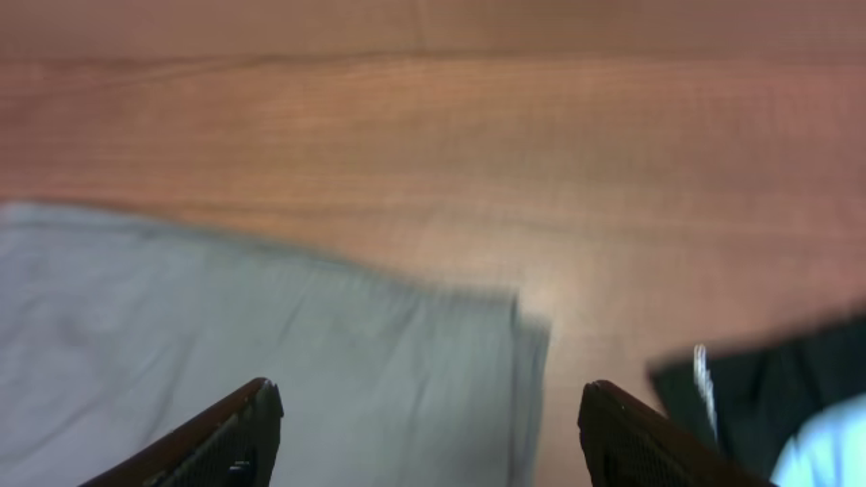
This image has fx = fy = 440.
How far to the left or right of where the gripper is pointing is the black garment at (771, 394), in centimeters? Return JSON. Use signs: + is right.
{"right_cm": 22}
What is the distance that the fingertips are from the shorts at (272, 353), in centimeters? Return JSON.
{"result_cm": 29}
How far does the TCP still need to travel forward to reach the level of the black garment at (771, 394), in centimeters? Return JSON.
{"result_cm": 15}
